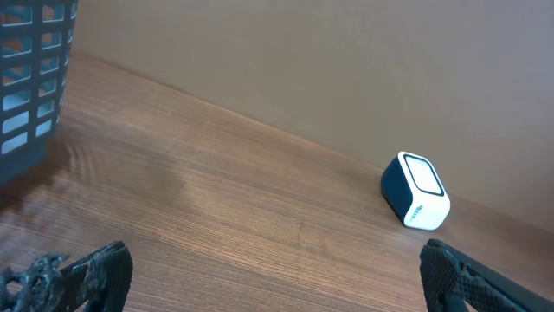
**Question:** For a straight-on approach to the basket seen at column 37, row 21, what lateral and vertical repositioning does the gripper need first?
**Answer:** 18.2 cm left, then 7.1 cm up.

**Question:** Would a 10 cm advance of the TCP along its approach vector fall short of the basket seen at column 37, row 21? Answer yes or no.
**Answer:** Yes.

